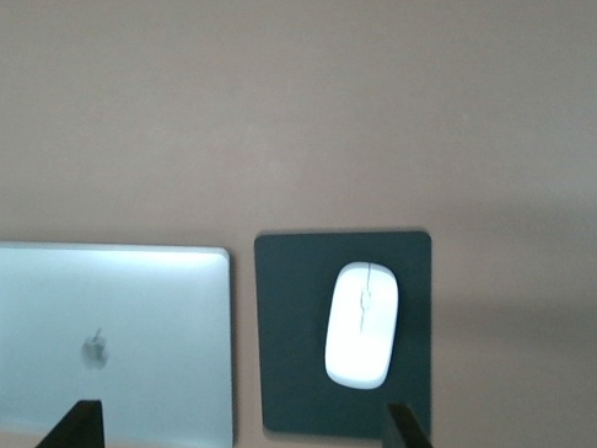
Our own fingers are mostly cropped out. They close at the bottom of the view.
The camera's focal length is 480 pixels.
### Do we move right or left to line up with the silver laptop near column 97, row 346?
left

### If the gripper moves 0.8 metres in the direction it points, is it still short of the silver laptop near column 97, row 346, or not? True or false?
false

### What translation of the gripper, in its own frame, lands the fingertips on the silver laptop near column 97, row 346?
0.176 metres left, 0.073 metres down and 0.332 metres forward

